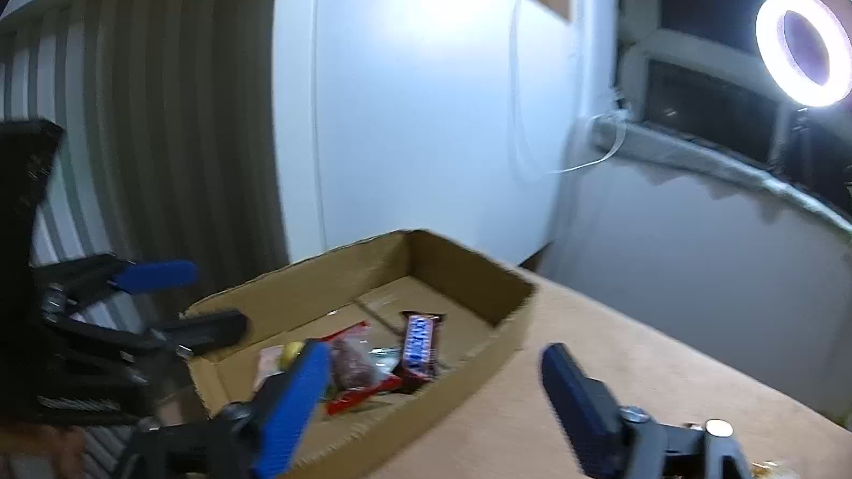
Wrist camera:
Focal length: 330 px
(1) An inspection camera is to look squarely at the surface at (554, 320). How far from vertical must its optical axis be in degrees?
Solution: 0
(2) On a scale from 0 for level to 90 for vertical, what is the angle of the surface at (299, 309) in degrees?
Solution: 82
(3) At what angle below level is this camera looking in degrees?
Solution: 26
